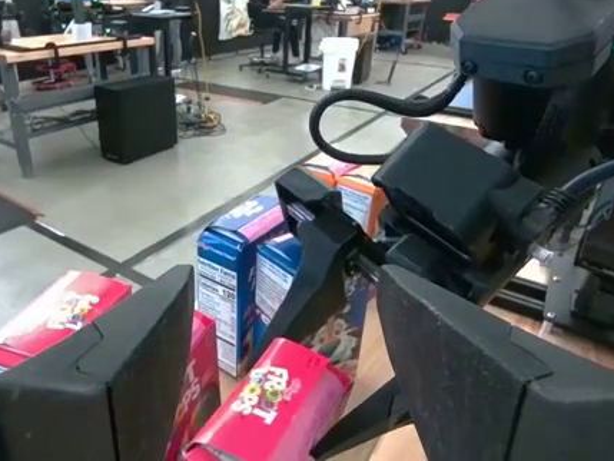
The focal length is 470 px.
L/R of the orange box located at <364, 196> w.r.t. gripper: right
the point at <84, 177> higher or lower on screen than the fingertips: higher
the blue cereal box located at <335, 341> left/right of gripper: right
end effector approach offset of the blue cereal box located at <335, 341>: 17 cm
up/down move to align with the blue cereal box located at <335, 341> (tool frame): down by 14 cm
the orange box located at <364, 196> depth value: 40 cm
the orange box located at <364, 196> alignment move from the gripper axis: right by 9 cm; down by 7 cm
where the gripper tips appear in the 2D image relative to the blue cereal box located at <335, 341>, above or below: above
